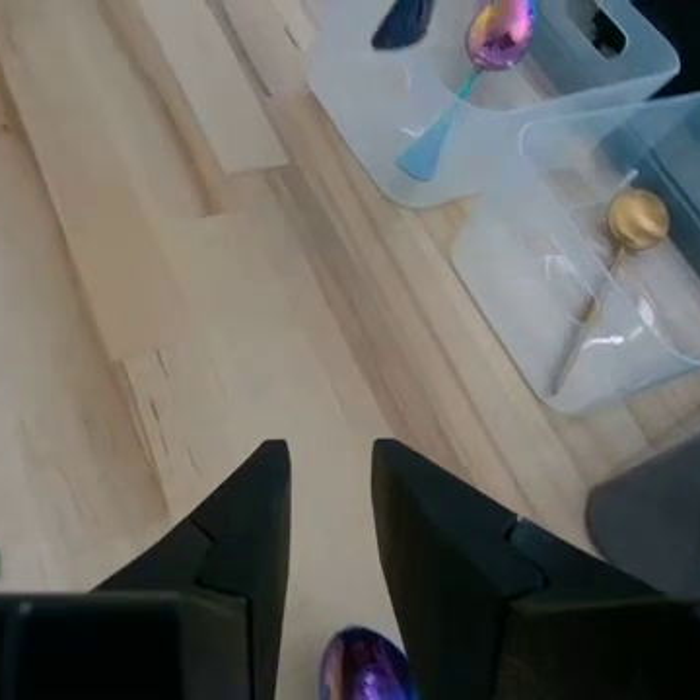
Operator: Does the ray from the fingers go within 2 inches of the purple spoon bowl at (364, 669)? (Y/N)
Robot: N
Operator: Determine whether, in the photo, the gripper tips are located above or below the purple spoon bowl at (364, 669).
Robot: above
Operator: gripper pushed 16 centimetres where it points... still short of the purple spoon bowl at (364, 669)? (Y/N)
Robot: N
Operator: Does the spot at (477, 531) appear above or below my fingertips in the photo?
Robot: below
